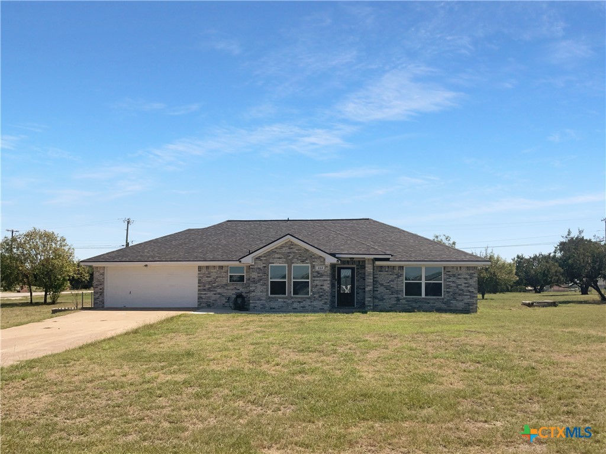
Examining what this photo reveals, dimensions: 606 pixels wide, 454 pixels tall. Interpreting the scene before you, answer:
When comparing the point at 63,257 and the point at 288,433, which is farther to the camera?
the point at 63,257

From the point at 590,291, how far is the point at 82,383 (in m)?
68.2

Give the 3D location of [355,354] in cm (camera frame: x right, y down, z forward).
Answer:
(125, 302, 1180)

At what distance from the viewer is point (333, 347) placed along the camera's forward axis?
12.7 metres

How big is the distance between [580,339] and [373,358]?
23.2ft

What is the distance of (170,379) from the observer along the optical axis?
32.0 feet

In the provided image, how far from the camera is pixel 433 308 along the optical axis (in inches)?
968

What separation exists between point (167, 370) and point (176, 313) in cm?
1193

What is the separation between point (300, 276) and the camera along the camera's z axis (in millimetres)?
23594

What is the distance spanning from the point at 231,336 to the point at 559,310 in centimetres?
2002

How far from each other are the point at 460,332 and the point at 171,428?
10.3 meters

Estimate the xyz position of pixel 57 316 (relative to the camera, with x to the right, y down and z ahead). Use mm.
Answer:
(-10946, 4001, 22359)

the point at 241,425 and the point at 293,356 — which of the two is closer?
the point at 241,425

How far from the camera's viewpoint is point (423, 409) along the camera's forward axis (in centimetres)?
803

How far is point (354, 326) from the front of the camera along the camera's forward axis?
661 inches

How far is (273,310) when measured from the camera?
76.8 feet

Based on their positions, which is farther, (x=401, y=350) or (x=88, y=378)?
(x=401, y=350)

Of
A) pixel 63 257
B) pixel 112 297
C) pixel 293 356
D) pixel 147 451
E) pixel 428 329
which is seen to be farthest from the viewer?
pixel 63 257

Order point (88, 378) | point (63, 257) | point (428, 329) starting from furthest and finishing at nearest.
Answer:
point (63, 257)
point (428, 329)
point (88, 378)

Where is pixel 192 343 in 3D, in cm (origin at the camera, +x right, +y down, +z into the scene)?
(-302, 318, 1370)

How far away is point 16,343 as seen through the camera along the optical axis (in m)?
14.5

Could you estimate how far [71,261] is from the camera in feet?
125

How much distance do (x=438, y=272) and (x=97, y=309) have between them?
57.1 feet
